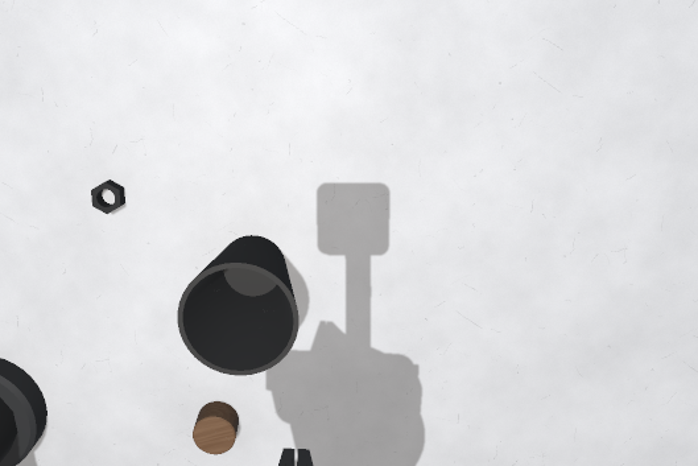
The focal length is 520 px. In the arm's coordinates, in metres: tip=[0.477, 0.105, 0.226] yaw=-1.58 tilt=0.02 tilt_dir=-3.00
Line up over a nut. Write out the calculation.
Nut: at (99, 199)
Where the gripper would land: (300, 236)
Gap right in the picture: about -0.137 m
Gap up in the picture: about 0.024 m
Picture right, in the arm's axes = (cos(yaw), sin(yaw)) = (cos(-1.58), sin(-1.58)) = (-0.009, -1.000)
Picture up, in the arm's axes = (-sin(yaw), cos(yaw)) = (1.000, -0.009)
Move = gap right * picture right + gap up * picture up = -0.137 * (-0.009, -1.000) + 0.024 * (1.000, -0.009) = (0.025, 0.137) m
Target = tip + move = (0.477, 0.105) + (0.025, 0.137) = (0.502, 0.242) m
Length of the move = sqrt(0.025^2 + 0.137^2) = 0.139 m
Lined up before moving (within 0.02 m)? 0.139 >= 0.02, so no
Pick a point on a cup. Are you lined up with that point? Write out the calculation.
Cup: at (240, 309)
Where the gripper would land: (300, 236)
Gap right in the picture: about -0.040 m
Gap up in the picture: about -0.045 m
Picture right, in the arm's axes = (cos(yaw), sin(yaw)) = (cos(-1.58), sin(-1.58)) = (-0.009, -1.000)
Picture up, in the arm's axes = (-sin(yaw), cos(yaw)) = (1.000, -0.009)
Move = gap right * picture right + gap up * picture up = -0.040 * (-0.009, -1.000) + (-0.045) * (1.000, -0.009) = (-0.045, 0.040) m
Target = tip + move = (0.477, 0.105) + (-0.045, 0.040) = (0.432, 0.145) m
Length of the move = sqrt((-0.045)^2 + 0.040^2) = 0.060 m
Lined up (within 0.02 m)? 0.060 >= 0.02, so no
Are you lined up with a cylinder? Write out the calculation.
Cylinder: at (215, 428)
Where the gripper would land: (300, 236)
Gap right in the picture: about -0.059 m
Gap up in the picture: about -0.140 m
Picture right, in the arm's axes = (cos(yaw), sin(yaw)) = (cos(-1.58), sin(-1.58)) = (-0.009, -1.000)
Picture up, in the arm's axes = (-sin(yaw), cos(yaw)) = (1.000, -0.009)
Move = gap right * picture right + gap up * picture up = -0.059 * (-0.009, -1.000) + (-0.140) * (1.000, -0.009) = (-0.139, 0.060) m
Target = tip + move = (0.477, 0.105) + (-0.139, 0.060) = (0.338, 0.165) m
Length of the move = sqrt((-0.139)^2 + 0.060^2) = 0.151 m
Lined up (within 0.02 m)? 0.151 >= 0.02, so no
